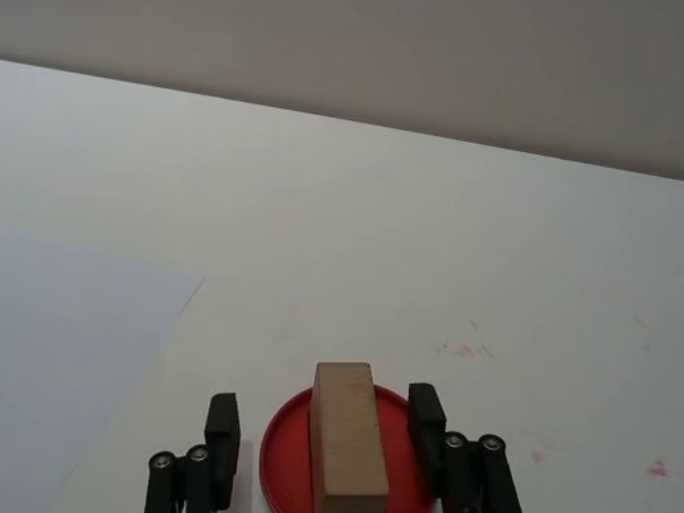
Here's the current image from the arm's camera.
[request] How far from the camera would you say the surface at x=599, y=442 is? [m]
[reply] 0.202 metres
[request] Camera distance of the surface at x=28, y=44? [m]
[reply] 0.444 metres
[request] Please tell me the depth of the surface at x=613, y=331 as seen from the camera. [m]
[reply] 0.248 metres
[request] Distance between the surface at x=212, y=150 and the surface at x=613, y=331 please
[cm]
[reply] 26.2 centimetres
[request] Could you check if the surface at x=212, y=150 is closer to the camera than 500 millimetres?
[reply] yep
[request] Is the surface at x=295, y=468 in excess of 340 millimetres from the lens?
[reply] nope
